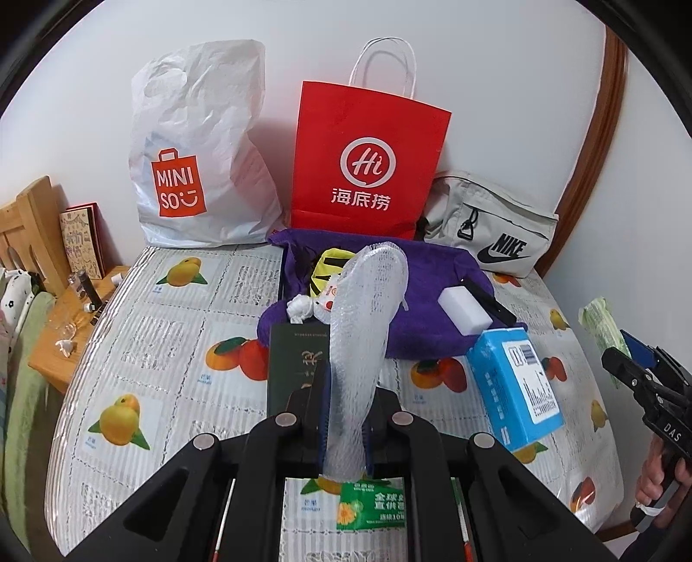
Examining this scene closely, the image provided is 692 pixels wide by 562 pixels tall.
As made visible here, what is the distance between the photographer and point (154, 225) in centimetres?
34.5

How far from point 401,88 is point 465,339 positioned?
1.493ft

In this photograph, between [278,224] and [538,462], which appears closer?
[538,462]

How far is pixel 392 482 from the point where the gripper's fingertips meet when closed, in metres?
0.172

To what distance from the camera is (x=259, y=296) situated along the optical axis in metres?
0.354

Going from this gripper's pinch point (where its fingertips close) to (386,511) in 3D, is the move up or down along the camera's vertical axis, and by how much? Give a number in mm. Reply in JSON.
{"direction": "down", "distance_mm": 162}

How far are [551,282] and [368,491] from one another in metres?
0.793

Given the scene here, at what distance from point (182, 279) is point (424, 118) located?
43.8 cm

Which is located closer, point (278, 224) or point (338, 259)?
point (338, 259)

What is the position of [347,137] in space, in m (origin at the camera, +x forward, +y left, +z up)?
(0.341, -0.009, 0.242)

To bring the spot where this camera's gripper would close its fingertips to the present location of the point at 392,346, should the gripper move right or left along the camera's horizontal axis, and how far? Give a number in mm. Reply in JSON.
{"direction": "right", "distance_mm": 59}

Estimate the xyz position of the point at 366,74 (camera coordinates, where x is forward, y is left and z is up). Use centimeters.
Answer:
(35.2, -4.4, 41.1)

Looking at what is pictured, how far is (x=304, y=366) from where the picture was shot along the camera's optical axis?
0.746ft

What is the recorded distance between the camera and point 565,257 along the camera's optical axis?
0.575 metres

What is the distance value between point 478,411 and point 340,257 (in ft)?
0.960

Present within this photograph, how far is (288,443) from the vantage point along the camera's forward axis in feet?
0.229

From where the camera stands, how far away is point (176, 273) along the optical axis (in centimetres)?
35.3

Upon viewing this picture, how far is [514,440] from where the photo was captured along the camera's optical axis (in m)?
0.225

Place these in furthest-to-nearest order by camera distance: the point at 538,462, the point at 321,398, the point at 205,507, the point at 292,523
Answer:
the point at 538,462 → the point at 292,523 → the point at 321,398 → the point at 205,507

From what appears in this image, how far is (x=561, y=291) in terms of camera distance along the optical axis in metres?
0.593

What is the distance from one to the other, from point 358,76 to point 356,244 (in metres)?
0.323

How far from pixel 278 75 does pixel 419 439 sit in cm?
53.8

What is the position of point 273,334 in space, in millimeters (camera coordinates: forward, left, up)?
(248, 66, -33)

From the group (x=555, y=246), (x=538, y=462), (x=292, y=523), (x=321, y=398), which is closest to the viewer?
(x=321, y=398)

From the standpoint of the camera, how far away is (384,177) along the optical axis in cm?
38.8

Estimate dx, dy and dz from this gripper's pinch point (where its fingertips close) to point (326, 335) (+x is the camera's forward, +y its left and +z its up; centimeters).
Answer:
(12.5, 1.4, 0.1)

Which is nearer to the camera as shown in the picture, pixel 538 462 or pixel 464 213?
pixel 538 462
